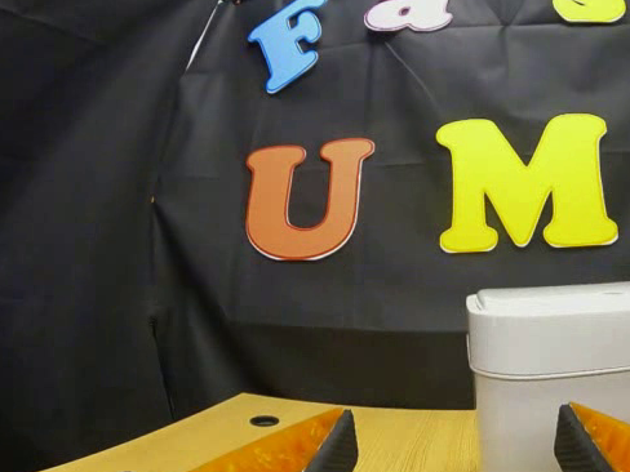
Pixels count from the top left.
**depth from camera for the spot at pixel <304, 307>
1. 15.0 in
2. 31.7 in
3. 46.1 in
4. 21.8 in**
2

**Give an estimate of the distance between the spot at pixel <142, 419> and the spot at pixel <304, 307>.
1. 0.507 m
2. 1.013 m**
1

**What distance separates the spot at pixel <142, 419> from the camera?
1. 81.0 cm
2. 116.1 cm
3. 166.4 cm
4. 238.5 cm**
1

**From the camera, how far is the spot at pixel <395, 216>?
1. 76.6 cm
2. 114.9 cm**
1

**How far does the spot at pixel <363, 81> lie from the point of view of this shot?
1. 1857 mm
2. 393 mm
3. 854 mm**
3

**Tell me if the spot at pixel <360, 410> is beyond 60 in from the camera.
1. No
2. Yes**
1

